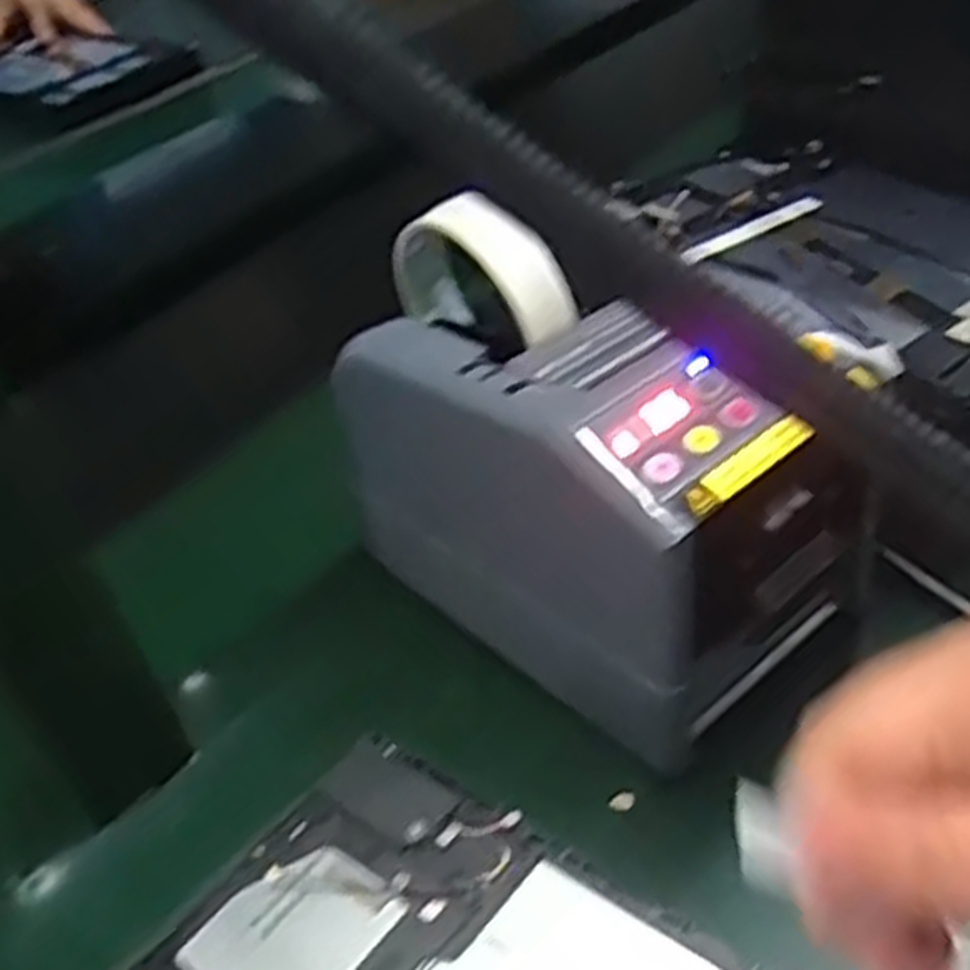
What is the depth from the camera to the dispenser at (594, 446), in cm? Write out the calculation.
Edge pixels: (362, 331), (800, 644)
Real span across the line of sight ≈ 19.2 cm
Span in pixels = sqrt((800 - 362)^2 + (644 - 331)^2) = 538 px
Focal length ≈ 1150 px
Distance = focal length * real span / span in pixels = 1150 * 19.2 / 538 = 41.0 cm
